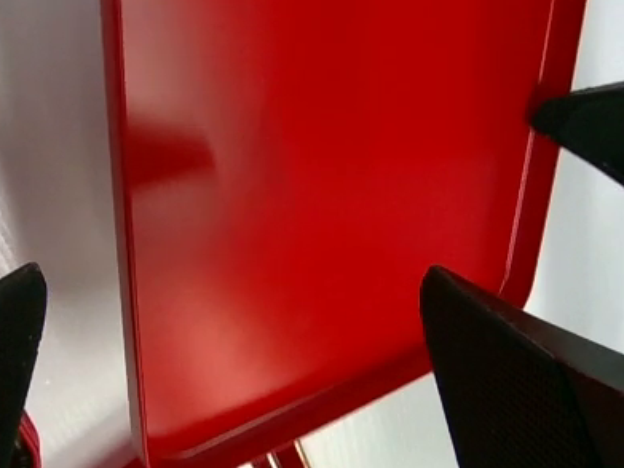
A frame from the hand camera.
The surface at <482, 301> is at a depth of 12cm.
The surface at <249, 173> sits 18cm from the camera.
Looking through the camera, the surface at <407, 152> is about 22cm away.
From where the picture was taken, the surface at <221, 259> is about 18cm away.
